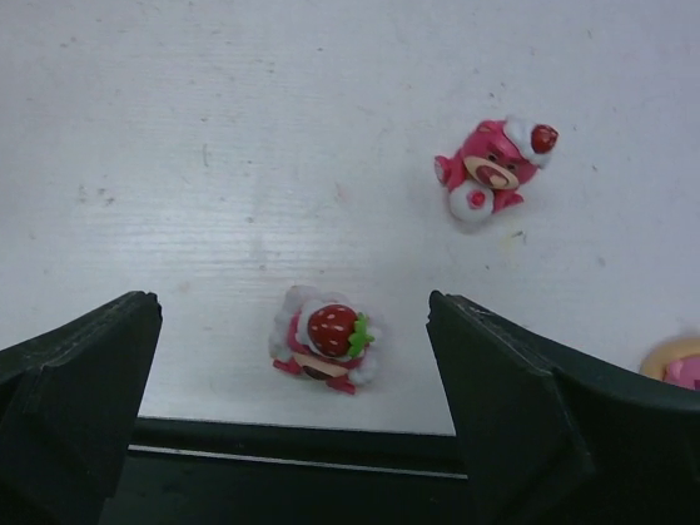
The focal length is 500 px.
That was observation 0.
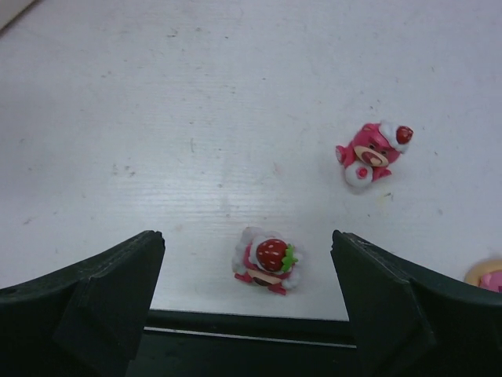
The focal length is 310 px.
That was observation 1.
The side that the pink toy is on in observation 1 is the right.
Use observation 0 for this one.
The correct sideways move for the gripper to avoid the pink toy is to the left.
